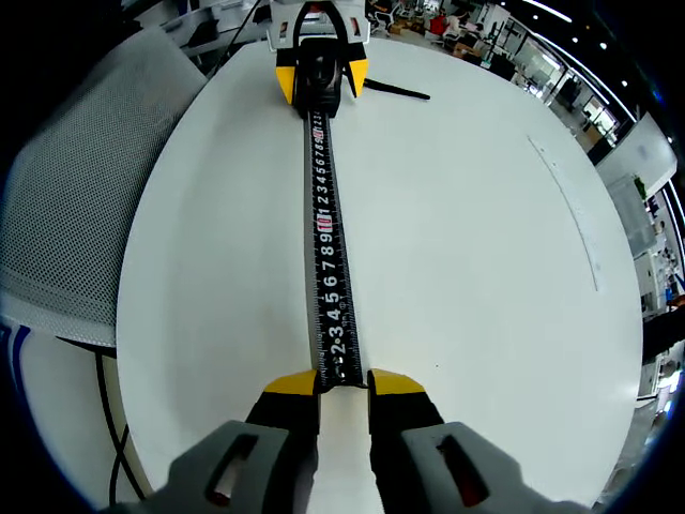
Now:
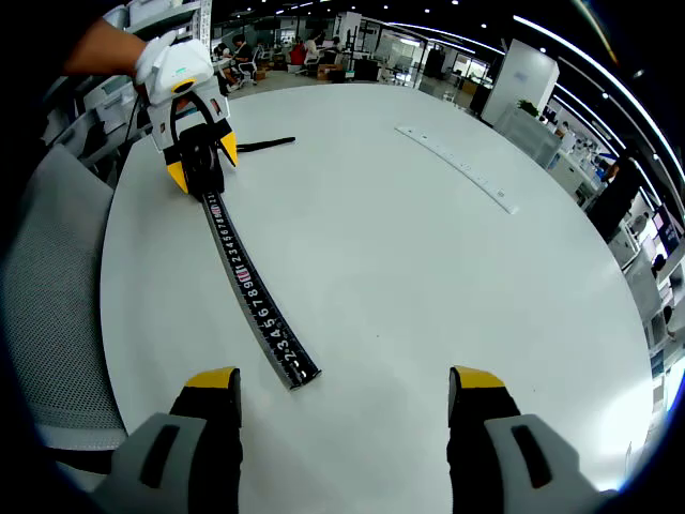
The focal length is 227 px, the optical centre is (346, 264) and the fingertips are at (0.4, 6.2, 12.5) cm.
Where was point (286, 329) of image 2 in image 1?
[349, 314]
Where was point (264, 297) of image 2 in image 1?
[340, 262]
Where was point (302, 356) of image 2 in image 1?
[352, 355]
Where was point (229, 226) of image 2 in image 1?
[328, 158]
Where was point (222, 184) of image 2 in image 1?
[334, 110]
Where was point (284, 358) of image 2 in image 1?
[329, 346]
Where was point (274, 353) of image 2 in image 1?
[320, 337]
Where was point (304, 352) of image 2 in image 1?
[356, 352]
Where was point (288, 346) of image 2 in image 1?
[341, 336]
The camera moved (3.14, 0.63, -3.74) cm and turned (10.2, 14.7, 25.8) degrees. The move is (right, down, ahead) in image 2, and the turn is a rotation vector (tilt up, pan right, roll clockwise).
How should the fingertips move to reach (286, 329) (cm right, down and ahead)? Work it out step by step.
Same point in image 1: (349, 314)
Lens distortion: too large to triangulate
Estimated depth ≈ 15.6 cm
Right of the camera ≈ -4.3 cm
Down from the camera ≈ 4.7 cm
Offset = (right, down, depth) - fingertips = (-4.3, 4.7, 15.6) - (0.4, 6.2, 12.5) = (-4.7, -1.5, 3.1) cm
Would closing now pinch that exact spot? no
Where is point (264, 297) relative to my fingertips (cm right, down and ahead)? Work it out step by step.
Same point in image 1: (340, 262)
Lens distortion: too large to triangulate
Estimated depth ≈ 16.9 cm
Right of the camera ≈ -6.4 cm
Down from the camera ≈ 2.6 cm
Offset = (right, down, depth) - fingertips = (-6.4, 2.6, 16.9) - (0.4, 6.2, 12.5) = (-6.8, -3.6, 4.4) cm
Would closing now pinch that exact spot? no
